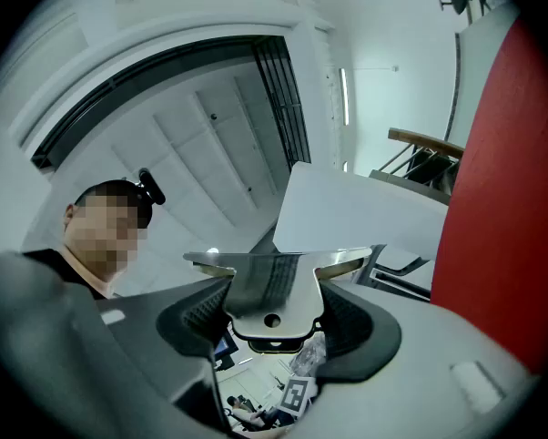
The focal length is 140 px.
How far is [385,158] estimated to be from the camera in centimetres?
277.2

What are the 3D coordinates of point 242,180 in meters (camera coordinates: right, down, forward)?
(-1.185, -1.449, 4.986)

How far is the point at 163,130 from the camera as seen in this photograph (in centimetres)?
279.0

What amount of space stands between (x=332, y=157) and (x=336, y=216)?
9.770ft

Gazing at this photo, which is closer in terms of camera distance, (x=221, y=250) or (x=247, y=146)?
(x=247, y=146)

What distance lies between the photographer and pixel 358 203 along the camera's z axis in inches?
43.22

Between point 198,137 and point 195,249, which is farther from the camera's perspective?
point 195,249

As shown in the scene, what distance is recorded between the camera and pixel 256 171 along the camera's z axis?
5.188m

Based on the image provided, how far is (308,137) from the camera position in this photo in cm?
284.1

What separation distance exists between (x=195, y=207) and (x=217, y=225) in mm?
1118

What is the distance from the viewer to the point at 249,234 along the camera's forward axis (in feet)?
19.085

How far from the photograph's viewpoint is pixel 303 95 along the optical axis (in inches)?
85.24

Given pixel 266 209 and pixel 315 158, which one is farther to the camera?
pixel 266 209

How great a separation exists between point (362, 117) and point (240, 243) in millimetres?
6004

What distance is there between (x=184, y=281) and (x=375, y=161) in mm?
7812

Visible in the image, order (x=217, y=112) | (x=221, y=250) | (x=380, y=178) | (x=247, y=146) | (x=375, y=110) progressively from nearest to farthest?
(x=380, y=178) < (x=375, y=110) < (x=217, y=112) < (x=247, y=146) < (x=221, y=250)

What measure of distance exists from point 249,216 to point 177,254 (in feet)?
10.458

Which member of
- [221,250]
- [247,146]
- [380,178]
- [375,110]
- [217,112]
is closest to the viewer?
[380,178]

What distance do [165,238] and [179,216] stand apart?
2.973 ft

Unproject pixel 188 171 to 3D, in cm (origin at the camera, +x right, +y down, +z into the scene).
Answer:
(-261.1, -143.7, 369.5)

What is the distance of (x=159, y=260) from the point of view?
395.4 cm

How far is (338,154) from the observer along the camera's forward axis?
3.622 m

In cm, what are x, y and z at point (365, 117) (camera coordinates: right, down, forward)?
(225.5, -248.7, 250.7)
